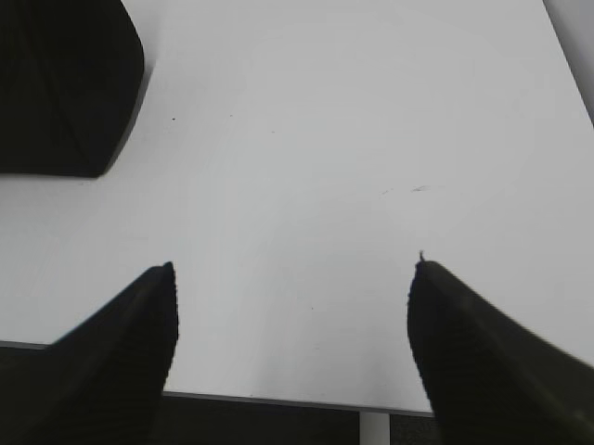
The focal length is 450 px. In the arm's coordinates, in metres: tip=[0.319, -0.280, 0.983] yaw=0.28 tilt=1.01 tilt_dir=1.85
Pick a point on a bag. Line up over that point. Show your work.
Bag: at (64, 87)
Going straight down, the gripper lands at: (288, 425)
Error right in the picture ≈ -0.164 m
Error up in the picture ≈ 0.218 m
Picture right, in the arm's axes = (cos(yaw), sin(yaw)) = (cos(0.28), sin(0.28)) = (0.961, 0.276)
Picture up, in the arm's axes = (-sin(yaw), cos(yaw)) = (-0.276, 0.961)
Move = error right × picture right + error up × picture up = -0.164 × (0.961, 0.276) + 0.218 × (-0.276, 0.961) = (-0.218, 0.164) m
Goal = tip + move = (0.319, -0.280) + (-0.218, 0.164) = (0.101, -0.116) m
Length of the move = √((-0.218)² + 0.164²) = 0.273 m
Lined up already (within 0.02 m)? 0.273 ≥ 0.02, so no
